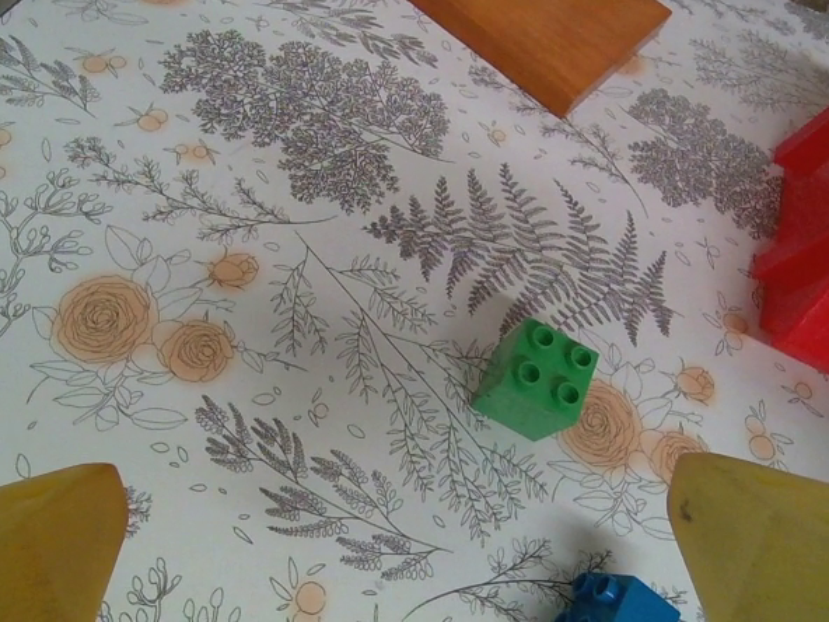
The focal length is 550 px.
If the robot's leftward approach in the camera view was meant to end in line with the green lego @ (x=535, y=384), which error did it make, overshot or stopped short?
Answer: Overshot
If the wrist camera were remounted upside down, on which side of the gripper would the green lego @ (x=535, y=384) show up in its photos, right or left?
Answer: Left
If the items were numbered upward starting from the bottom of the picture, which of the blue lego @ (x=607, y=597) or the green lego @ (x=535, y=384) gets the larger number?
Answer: The green lego
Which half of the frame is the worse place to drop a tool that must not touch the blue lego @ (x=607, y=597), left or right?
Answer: Right
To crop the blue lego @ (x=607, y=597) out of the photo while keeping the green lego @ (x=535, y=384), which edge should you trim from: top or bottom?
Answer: Bottom
